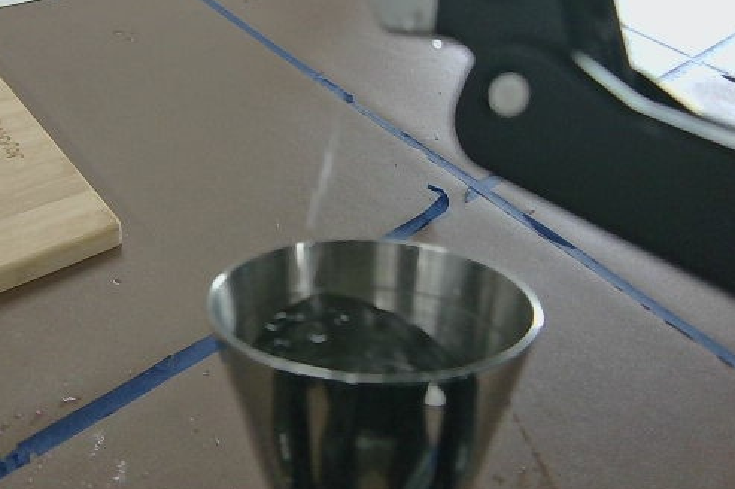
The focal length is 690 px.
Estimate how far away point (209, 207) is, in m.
0.440
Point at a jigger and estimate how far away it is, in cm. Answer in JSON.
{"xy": [376, 355], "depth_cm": 14.9}
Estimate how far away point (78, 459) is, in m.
0.296
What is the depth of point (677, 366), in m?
0.387
